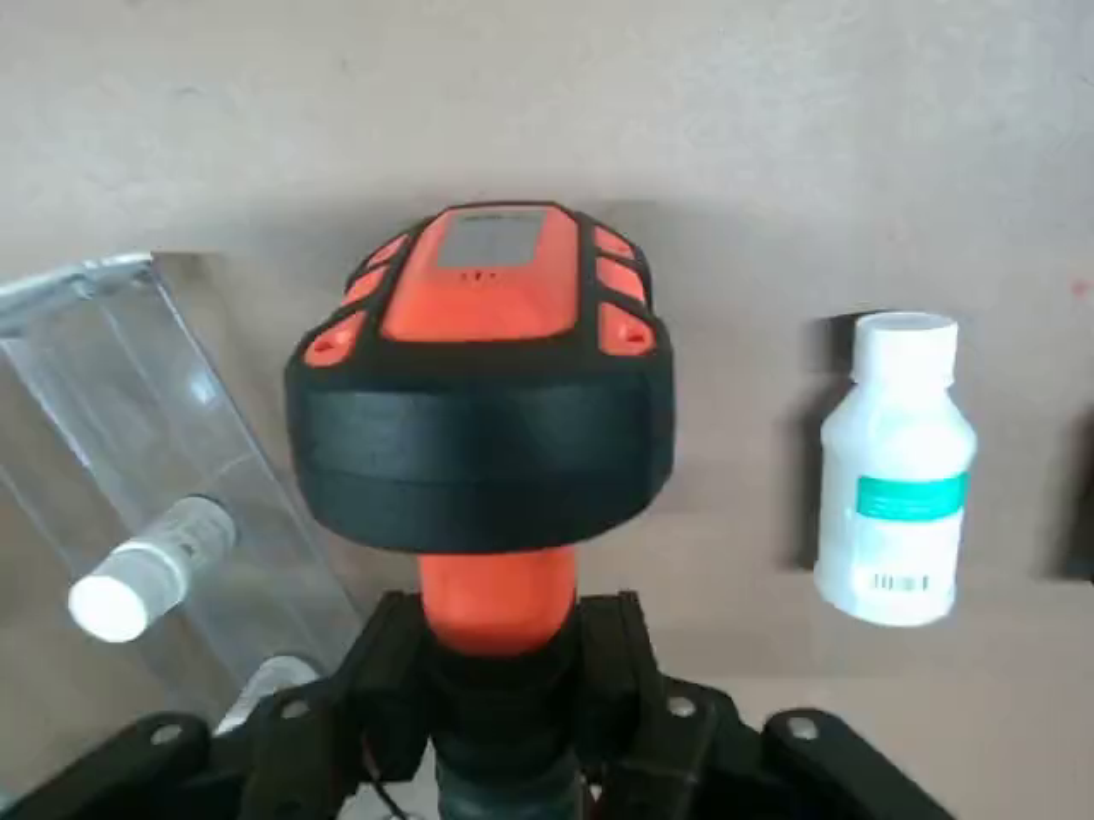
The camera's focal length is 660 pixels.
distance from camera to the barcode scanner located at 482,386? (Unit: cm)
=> ~8.1 centimeters
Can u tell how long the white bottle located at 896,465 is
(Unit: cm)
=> ~10.2 centimeters
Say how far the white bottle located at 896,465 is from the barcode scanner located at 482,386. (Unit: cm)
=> ~16.8 centimeters
